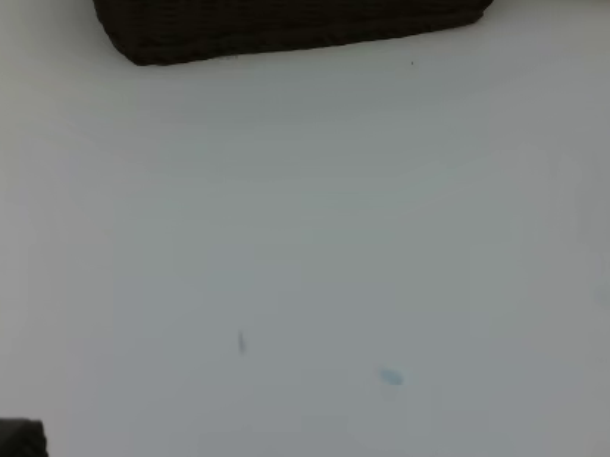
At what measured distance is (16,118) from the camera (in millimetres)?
403

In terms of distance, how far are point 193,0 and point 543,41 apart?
0.19 meters

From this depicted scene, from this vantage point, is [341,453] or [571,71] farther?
[571,71]

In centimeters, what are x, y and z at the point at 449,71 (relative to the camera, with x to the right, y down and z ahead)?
(7.1, -7.8, 44.3)

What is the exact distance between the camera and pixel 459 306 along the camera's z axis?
353 millimetres

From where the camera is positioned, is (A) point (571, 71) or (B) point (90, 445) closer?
(B) point (90, 445)

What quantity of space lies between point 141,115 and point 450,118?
14.4 centimetres

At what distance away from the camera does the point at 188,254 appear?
360 millimetres

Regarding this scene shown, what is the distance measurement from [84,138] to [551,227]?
207mm

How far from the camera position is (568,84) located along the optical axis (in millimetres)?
442

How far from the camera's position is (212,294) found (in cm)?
34.8

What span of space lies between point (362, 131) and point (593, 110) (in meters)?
0.11

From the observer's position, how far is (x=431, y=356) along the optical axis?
337 millimetres

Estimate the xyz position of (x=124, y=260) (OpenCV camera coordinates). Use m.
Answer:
(-0.072, 0.013, 0.356)

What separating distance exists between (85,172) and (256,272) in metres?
0.09

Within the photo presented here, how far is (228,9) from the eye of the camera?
39.9 cm

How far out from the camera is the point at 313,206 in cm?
38.1

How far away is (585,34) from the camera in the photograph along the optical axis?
46.9 cm

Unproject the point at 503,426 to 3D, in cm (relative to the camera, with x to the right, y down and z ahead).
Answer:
(7.0, 7.0, 32.0)

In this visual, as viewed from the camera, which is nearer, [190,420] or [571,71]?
[190,420]

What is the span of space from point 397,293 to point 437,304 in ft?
0.05
